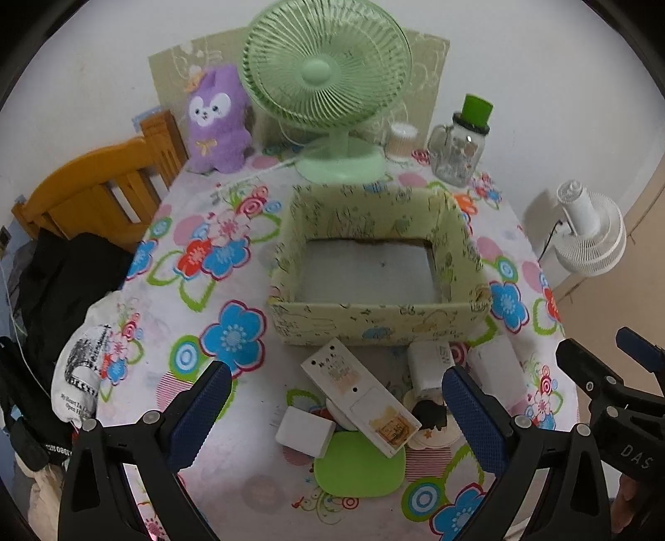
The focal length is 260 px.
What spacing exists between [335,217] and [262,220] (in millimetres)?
137

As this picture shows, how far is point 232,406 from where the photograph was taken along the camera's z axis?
24.4 cm

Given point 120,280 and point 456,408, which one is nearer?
point 456,408

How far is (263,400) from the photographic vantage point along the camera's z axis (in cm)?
25.0

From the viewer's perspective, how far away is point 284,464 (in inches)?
8.53

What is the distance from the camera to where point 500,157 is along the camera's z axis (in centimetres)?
51.2

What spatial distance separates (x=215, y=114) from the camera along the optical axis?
1.134 feet

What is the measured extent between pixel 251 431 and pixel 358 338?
0.502 ft

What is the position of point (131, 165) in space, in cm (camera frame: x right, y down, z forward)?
(-50.6, -31.1, 42.6)

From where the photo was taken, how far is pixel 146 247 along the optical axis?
13.71 inches

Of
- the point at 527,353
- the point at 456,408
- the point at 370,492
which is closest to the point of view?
the point at 456,408

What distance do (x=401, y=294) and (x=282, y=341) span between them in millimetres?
154

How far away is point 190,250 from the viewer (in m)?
0.35

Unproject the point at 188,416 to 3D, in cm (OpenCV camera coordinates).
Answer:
(-5.1, 4.4, 7.0)

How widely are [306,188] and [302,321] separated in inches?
6.05

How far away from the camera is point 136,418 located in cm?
21.9

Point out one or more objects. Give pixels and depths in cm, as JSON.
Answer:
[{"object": "small jar", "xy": [401, 142], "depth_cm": 43.2}, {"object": "pale yellow patterned box", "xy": [376, 321], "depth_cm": 21.4}, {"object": "small white block", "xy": [306, 431], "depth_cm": 21.2}, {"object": "white charger", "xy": [430, 366], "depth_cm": 24.3}, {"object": "white remote", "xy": [360, 395], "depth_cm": 21.8}, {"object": "green desk fan", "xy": [328, 83], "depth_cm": 22.7}]

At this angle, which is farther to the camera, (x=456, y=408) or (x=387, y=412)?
(x=387, y=412)
